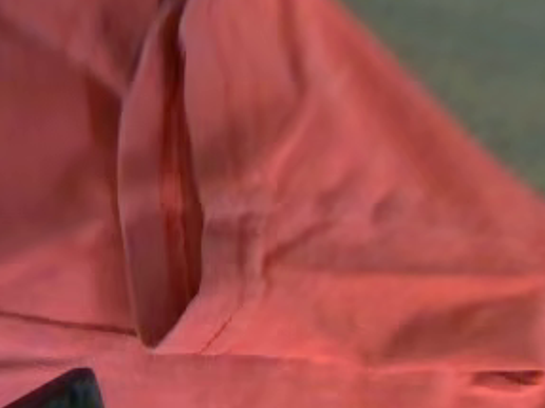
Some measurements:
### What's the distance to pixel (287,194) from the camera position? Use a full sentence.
Seen from the camera, pixel (287,194) lies at a depth of 16.4 centimetres.

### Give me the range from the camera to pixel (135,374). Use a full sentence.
Relative to the camera, pixel (135,374) sits at a depth of 15.1 centimetres.

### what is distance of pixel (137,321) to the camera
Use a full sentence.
Pixel (137,321) has a depth from the camera of 15.2 centimetres.

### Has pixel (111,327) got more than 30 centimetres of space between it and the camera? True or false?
False.

